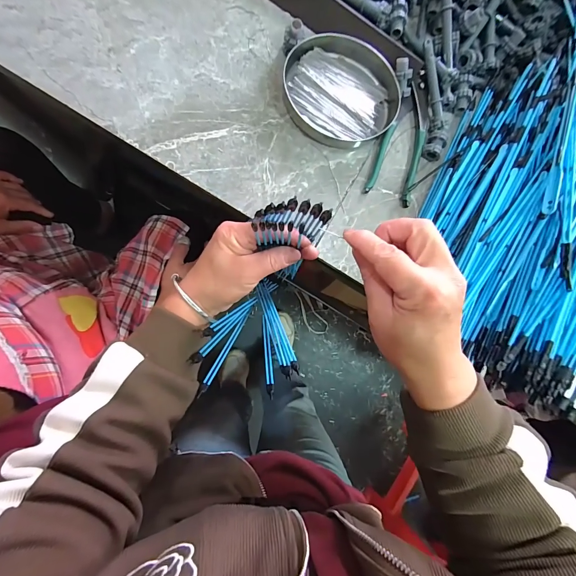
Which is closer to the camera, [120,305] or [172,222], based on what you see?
[120,305]

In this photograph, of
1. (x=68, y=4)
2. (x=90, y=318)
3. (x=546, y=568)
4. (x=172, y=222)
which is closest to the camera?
(x=546, y=568)

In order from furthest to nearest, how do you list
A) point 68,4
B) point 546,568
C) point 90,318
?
point 90,318 → point 68,4 → point 546,568

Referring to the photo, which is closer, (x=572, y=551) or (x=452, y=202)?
(x=572, y=551)

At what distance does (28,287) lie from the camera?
447 millimetres

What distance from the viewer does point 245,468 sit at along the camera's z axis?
1.106ft

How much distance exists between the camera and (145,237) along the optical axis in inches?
21.65

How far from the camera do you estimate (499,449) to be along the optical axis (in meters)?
0.220

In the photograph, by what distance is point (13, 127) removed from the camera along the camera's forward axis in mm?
733

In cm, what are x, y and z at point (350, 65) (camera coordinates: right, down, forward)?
(7.5, -26.8, 39.6)

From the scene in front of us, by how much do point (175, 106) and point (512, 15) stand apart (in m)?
0.431

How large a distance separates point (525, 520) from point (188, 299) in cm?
30.2

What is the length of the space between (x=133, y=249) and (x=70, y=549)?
447 millimetres

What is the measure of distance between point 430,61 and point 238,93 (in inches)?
8.91

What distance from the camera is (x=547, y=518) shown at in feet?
0.715

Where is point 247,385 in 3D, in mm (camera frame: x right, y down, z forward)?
(-149, 353, 1135)

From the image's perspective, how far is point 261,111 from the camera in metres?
0.384

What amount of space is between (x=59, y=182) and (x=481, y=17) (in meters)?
0.812

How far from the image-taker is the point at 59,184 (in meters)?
0.717

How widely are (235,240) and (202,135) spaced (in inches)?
6.84

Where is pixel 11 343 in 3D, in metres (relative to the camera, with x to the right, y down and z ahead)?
(-0.316, 0.064, 0.357)

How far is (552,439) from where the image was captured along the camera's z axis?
843 millimetres

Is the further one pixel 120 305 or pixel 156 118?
pixel 120 305
